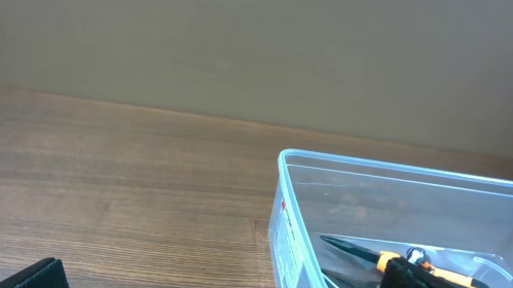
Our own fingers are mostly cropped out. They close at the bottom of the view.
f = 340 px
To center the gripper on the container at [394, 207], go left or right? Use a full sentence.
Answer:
The container at [394, 207] lies to the gripper's right.
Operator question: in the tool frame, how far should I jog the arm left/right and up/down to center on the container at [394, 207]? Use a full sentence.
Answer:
Move the gripper 18.3 centimetres right and 13.8 centimetres down.
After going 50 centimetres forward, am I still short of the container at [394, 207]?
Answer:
No.
